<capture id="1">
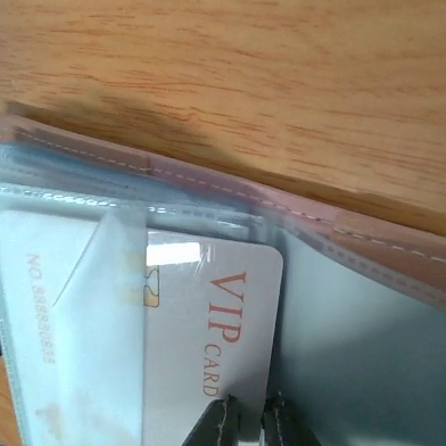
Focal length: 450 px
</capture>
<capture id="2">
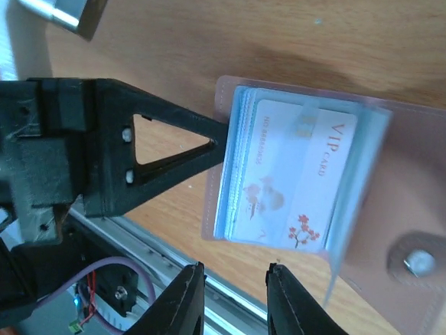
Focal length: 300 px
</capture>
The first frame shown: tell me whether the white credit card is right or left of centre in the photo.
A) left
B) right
A

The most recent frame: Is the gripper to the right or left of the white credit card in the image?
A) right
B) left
B

